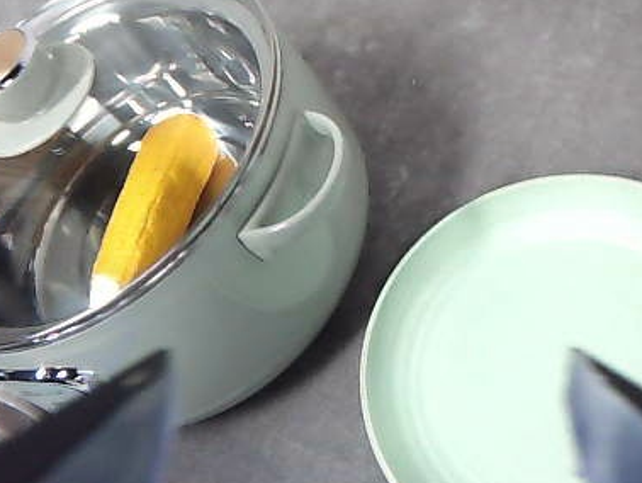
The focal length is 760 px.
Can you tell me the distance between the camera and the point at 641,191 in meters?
0.382

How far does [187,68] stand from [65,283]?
155 mm

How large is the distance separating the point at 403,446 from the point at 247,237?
0.132 m

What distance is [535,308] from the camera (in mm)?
399

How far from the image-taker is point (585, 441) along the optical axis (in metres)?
0.120

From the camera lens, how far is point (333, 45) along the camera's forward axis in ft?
1.884

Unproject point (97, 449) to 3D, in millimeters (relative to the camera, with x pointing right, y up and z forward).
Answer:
(-29, -27, 103)

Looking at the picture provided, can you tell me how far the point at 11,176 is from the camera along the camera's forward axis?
48.3 cm

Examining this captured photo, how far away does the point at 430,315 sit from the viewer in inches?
16.49

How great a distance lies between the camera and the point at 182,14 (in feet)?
1.510

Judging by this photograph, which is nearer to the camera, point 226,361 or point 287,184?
point 287,184

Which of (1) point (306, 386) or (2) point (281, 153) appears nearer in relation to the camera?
(2) point (281, 153)

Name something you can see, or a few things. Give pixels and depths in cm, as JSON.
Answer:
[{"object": "plate", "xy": [537, 342], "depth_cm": 39.0}]

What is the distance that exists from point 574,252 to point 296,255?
0.150 m

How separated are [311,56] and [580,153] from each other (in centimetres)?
22.9

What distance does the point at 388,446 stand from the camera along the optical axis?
0.379 meters

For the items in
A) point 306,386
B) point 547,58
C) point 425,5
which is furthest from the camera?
point 425,5

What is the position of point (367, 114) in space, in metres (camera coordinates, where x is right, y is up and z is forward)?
(0.032, 0.088, 0.525)
